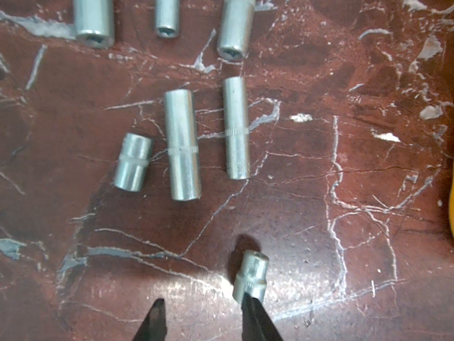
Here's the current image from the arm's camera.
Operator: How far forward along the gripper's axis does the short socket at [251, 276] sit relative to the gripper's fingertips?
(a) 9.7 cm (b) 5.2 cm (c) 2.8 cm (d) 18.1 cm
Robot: c
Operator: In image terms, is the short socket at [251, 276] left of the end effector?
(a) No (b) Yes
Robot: a
